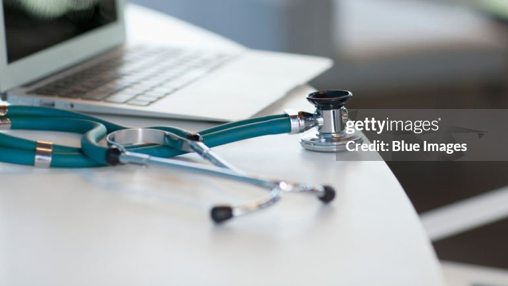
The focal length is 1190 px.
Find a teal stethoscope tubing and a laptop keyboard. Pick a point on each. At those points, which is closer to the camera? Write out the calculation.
Teal stethoscope tubing: pixel (84, 126), depth ~ 94.2 cm
Laptop keyboard: pixel (136, 76), depth ~ 109.6 cm
Compare the depths: 94.2 < 109.6
Answer: teal stethoscope tubing
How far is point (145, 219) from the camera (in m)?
0.801
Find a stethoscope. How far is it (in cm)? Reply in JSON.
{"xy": [153, 144], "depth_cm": 89.8}
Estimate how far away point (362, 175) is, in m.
0.868
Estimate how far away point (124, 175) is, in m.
0.870
